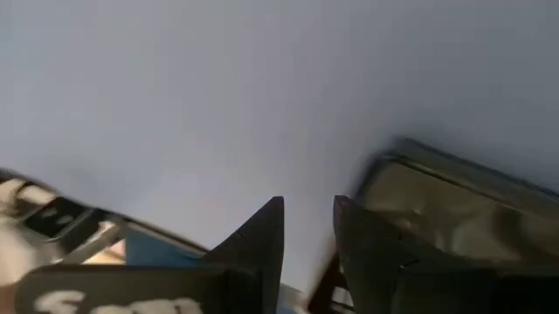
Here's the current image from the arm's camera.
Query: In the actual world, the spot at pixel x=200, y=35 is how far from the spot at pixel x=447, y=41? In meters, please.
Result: 0.136 m.
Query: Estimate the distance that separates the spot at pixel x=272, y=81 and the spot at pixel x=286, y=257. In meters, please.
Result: 0.155 m.
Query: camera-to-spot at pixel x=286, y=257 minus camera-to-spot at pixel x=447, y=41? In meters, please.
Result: 0.117 m.
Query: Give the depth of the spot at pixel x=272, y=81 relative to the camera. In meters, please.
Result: 0.172 m.
